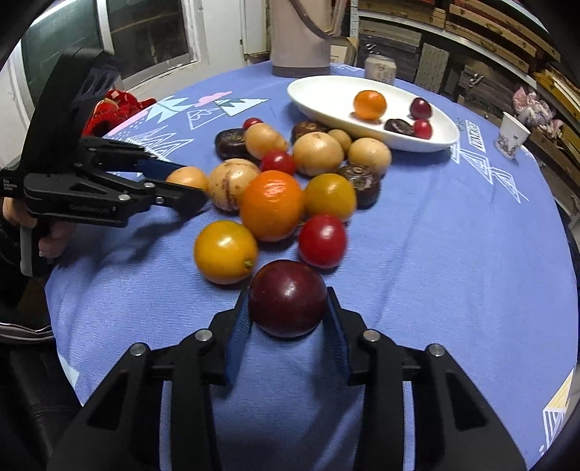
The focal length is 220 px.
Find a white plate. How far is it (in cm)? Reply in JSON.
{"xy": [325, 99], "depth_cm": 30.7}
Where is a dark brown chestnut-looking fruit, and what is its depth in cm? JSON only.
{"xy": [365, 180], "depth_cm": 16.2}
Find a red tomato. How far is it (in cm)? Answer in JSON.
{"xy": [323, 241], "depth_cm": 12.4}
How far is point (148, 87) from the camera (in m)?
0.876
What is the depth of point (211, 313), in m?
0.123
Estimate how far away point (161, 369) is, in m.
0.061
